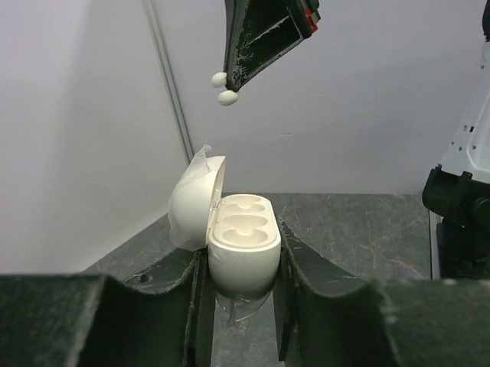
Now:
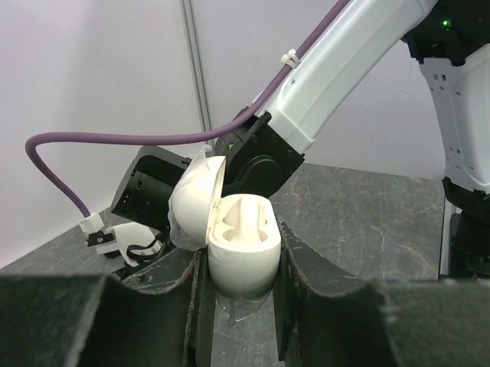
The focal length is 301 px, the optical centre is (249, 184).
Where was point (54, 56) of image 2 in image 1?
[42, 119]
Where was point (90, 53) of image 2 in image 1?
[76, 112]
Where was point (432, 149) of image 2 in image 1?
[409, 165]
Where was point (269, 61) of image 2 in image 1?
[246, 102]
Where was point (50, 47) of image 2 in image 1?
[38, 111]
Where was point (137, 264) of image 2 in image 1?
hidden
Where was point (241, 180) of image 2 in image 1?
hidden
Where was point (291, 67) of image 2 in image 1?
moved
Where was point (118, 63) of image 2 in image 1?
[103, 119]
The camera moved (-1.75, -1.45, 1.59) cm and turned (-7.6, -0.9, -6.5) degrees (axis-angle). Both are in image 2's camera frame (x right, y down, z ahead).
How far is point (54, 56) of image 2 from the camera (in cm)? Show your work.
Match in image 1: (42, 119)
Lens distortion: small
Without the rotation = (42, 119) rotated by (7.6, 0.9, 6.5) degrees = (51, 53)
Disparity in x = 51 - 54 = -3 px, too small to triangulate
Depth ≈ 62.0 cm
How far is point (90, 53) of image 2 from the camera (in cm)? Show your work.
Match in image 1: (76, 112)
Lens distortion: small
Without the rotation = (76, 112) rotated by (7.6, 0.9, 6.5) degrees = (86, 49)
Disparity in x = 86 - 90 = -4 px, too small to triangulate
Depth ≈ 68.1 cm
